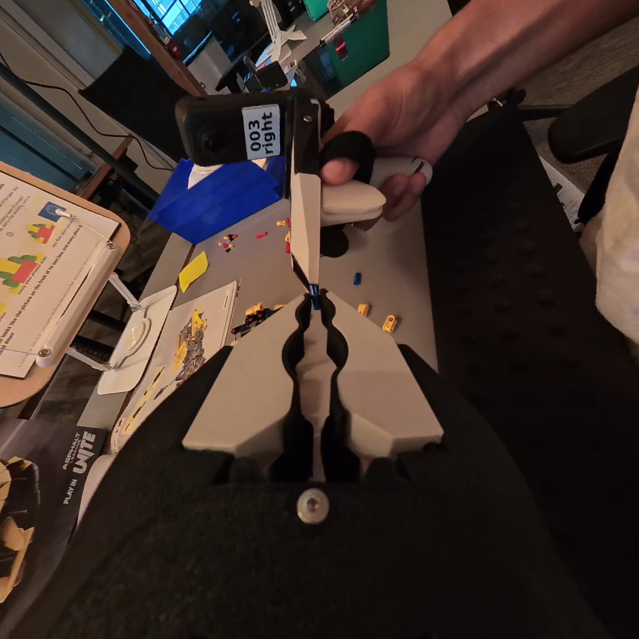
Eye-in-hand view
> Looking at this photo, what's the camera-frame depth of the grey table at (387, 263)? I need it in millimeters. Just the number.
292
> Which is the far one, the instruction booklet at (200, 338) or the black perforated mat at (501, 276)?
instruction booklet
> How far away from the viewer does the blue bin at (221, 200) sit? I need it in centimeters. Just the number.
50.2
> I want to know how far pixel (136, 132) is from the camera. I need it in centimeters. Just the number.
109.2
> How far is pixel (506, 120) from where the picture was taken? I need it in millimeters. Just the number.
268
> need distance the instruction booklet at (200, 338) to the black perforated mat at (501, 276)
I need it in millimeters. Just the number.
399
